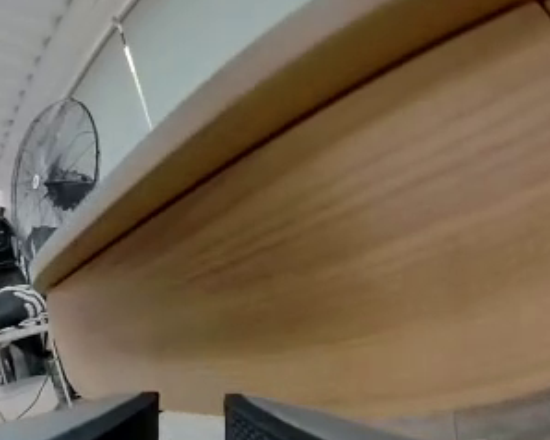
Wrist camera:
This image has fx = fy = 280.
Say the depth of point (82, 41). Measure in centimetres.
Roughly 176.1 cm.
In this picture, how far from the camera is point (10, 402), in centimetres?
Roughly 65.7 cm.
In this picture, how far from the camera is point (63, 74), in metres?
Roughly 1.918 m.
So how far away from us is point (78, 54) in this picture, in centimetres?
Roughly 183.4 cm.
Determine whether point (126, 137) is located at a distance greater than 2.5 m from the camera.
No.
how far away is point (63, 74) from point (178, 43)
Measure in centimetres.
Roughly 133.4 cm.
